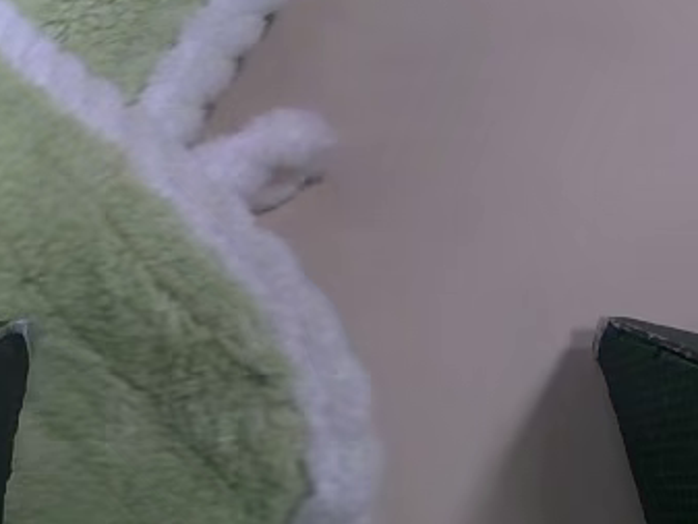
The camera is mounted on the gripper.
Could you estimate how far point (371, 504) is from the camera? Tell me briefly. The range from the camera to point (371, 504) is 3.9 in.
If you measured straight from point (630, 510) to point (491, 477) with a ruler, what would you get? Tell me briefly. The 3D distance between point (630, 510) and point (491, 477) comes to 0.6 in.
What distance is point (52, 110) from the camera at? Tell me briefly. The camera depth at point (52, 110) is 4.6 in.
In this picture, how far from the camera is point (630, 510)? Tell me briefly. Judging by eye, point (630, 510) is 4.0 in from the camera.
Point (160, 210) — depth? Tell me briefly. The distance between the lens and point (160, 210) is 4.4 in.
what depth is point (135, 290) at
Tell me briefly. From the lens, point (135, 290) is about 4.2 in away.
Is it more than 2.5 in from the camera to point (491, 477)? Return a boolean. True
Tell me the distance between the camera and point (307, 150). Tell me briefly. Point (307, 150) appears at a camera distance of 4.6 in.
